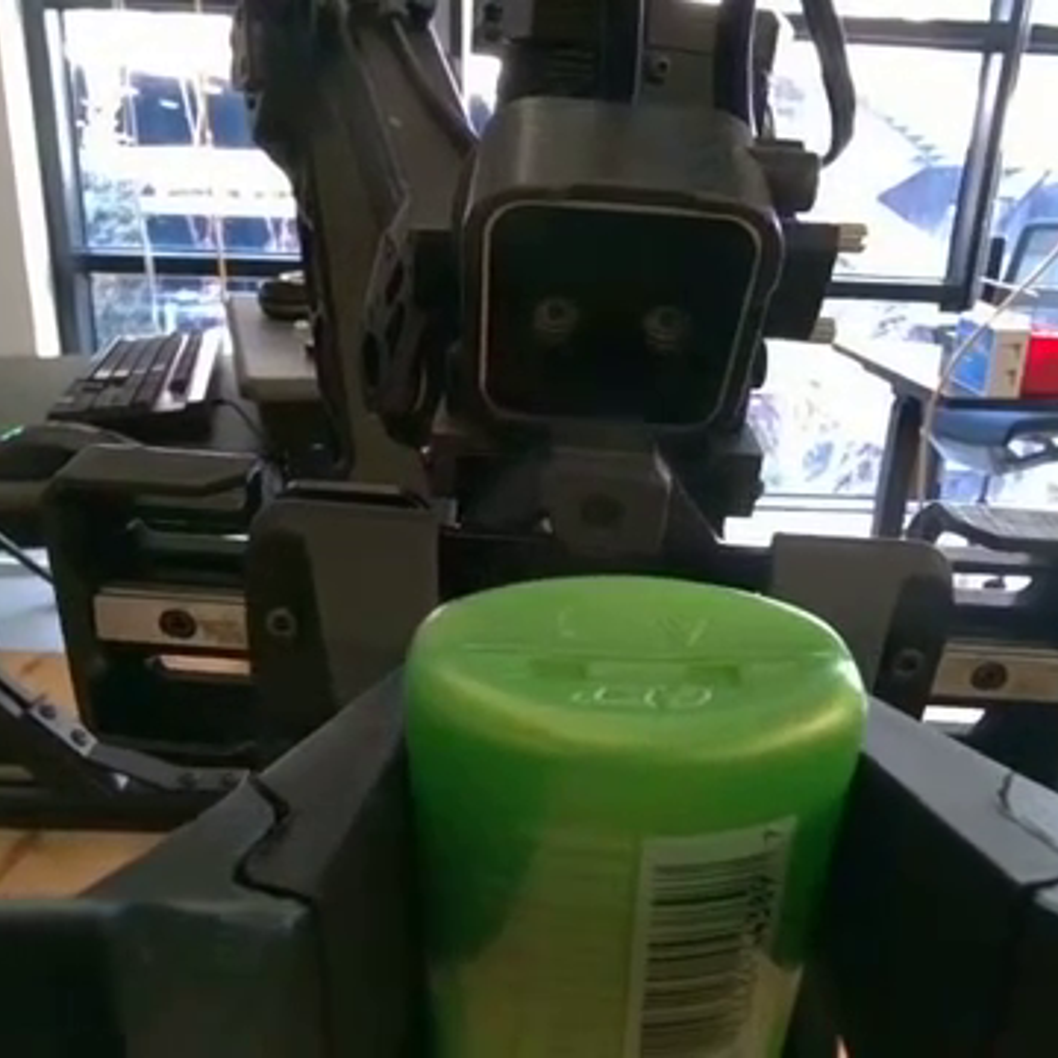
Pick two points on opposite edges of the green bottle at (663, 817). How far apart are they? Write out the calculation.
Actual span: about 3.4 cm
Endpoints: (415, 817), (839, 817)
Span in pixels = 839 - 415 = 424 px
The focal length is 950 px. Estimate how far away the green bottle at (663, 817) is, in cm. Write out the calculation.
Distance from the camera = focal length * actual span / span in pixels = 950 * 3.4 / 424 = 7.6 cm
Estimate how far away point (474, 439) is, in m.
0.172
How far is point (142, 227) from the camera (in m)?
3.190
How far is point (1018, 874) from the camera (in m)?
0.060
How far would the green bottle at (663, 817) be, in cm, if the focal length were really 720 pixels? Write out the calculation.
Distance from the camera = focal length * actual span / span in pixels = 720 * 3.4 / 424 = 5.8 cm
